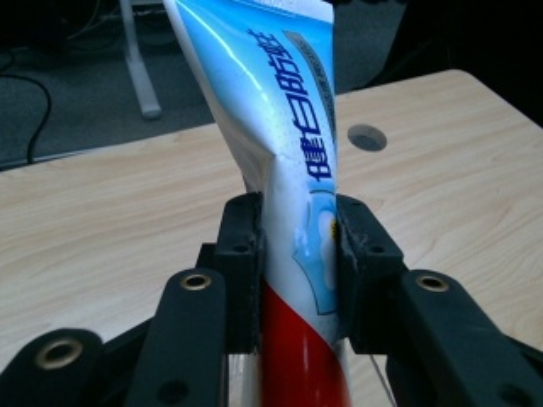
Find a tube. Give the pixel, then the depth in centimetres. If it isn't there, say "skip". 282,128, 9.2 centimeters
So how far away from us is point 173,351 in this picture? 5.3 centimeters
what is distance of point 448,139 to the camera 47.2 centimeters
